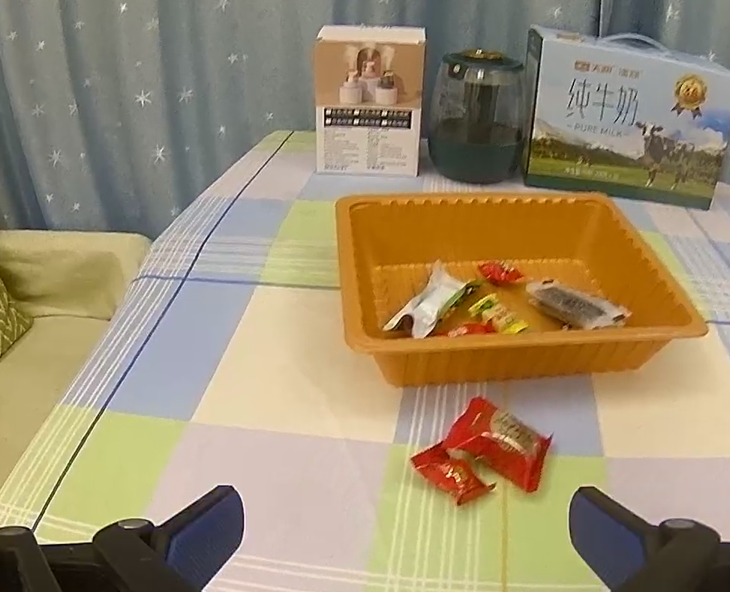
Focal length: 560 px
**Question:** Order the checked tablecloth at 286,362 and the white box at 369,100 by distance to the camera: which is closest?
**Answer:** checked tablecloth

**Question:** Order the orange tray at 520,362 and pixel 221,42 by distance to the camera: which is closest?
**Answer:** orange tray at 520,362

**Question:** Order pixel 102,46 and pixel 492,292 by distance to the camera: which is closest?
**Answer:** pixel 492,292

